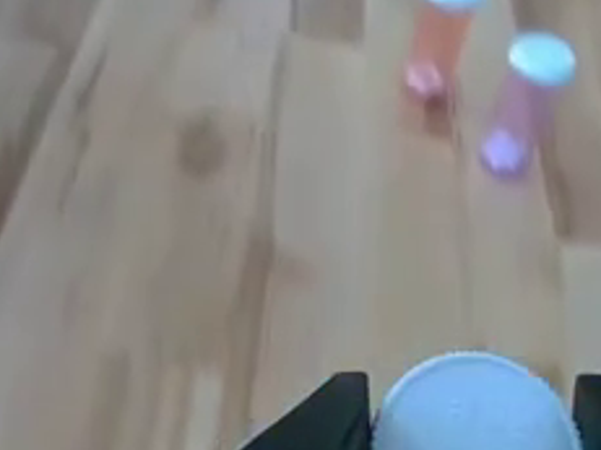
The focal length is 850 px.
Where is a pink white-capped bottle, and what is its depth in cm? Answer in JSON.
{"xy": [539, 53], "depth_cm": 35.7}
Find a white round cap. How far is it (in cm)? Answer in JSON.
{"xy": [474, 433], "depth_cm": 10.0}
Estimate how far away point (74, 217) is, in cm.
32.8
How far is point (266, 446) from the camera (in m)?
0.081
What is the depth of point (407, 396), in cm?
10.2
